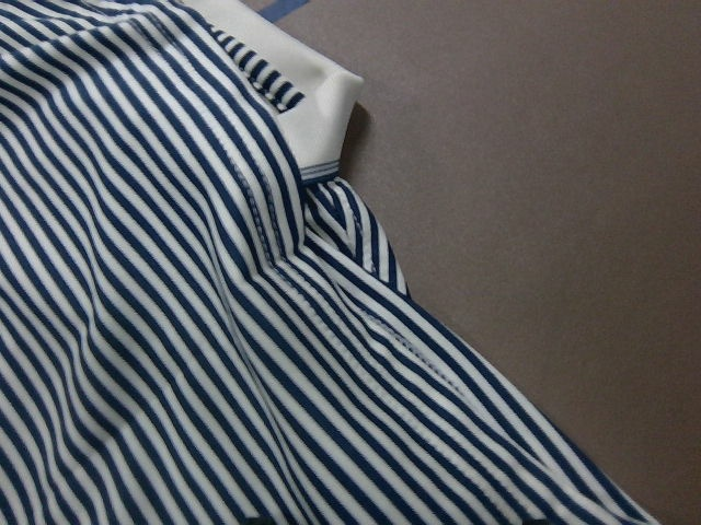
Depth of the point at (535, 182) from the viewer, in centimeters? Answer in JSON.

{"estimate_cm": 18.9}

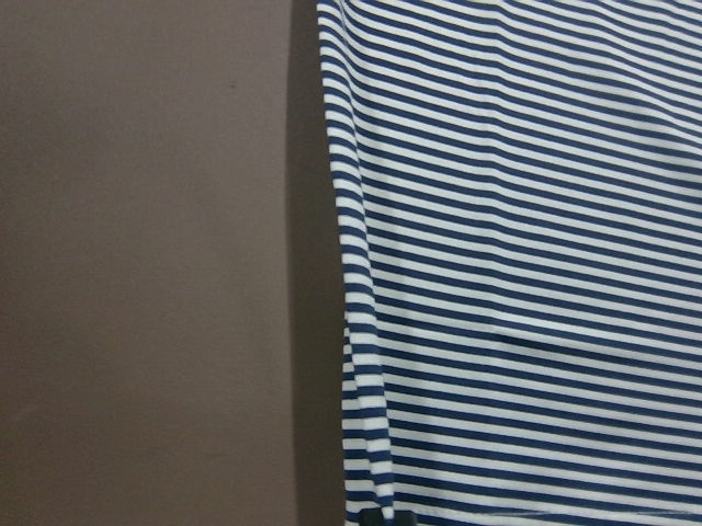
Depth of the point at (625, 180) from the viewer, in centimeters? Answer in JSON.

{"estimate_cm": 28.8}

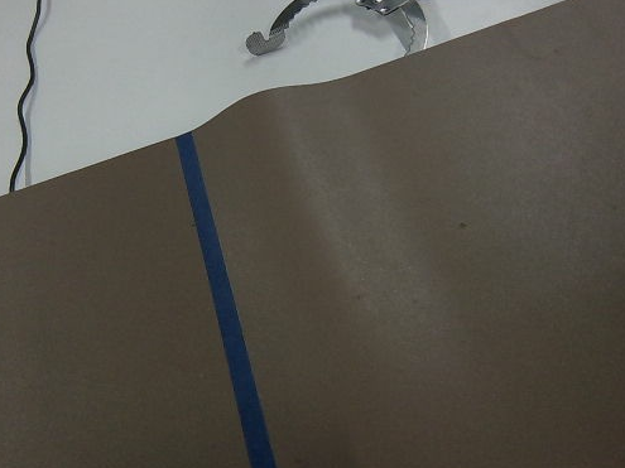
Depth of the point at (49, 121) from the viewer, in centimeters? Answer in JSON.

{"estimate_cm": 51.5}

